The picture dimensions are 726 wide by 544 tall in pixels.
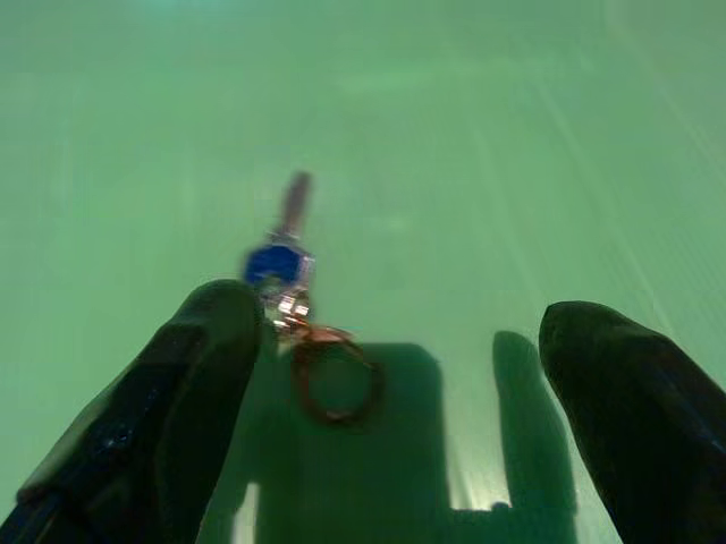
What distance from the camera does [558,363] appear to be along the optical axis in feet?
0.311

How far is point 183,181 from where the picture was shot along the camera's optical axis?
151 millimetres

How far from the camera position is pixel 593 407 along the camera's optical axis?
0.268 feet

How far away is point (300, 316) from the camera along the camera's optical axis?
128 millimetres

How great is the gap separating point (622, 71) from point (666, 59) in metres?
0.021

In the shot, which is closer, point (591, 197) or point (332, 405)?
point (332, 405)

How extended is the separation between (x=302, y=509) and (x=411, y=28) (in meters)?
0.181

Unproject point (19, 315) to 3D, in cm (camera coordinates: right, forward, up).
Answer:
(-9.7, 12.8, -1.2)

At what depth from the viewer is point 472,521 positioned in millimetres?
108

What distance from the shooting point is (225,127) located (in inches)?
6.41

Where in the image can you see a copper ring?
(336, 387)

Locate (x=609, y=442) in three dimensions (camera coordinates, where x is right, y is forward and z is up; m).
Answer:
(0.041, 0.077, -0.028)

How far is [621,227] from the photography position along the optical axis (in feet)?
0.485

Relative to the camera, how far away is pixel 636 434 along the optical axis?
0.227 feet

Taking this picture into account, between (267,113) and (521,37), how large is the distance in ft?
0.360

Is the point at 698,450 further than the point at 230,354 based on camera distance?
No

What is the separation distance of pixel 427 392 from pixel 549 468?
3.5 cm

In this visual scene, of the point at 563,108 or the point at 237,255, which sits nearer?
the point at 237,255
